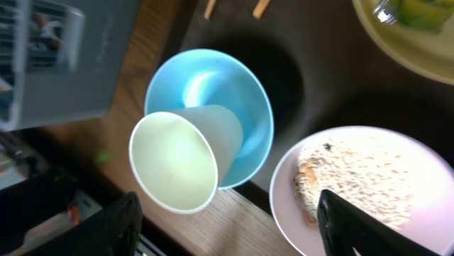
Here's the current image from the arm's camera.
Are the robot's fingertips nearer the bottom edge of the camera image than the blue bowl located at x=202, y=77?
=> Yes.
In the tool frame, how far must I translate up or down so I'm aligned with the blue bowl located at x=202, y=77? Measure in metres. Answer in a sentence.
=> The gripper's vertical error to the blue bowl located at x=202, y=77, expressed in its own frame, is 0.022 metres up.
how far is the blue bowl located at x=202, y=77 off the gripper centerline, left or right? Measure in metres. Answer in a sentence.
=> Centering the tool tip on the blue bowl calls for a sideways translation of 0.023 metres to the left.
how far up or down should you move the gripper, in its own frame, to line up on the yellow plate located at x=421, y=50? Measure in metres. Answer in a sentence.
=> Viewed through the wrist-mounted camera, the yellow plate is displaced vertically from the gripper's boresight by 0.053 metres up.
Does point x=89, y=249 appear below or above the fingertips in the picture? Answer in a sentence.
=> Point x=89, y=249 appears below the fingertips in the picture.
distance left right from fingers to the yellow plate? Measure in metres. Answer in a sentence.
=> Lining my fingers up with the yellow plate takes a sideways move of 0.140 metres to the right.
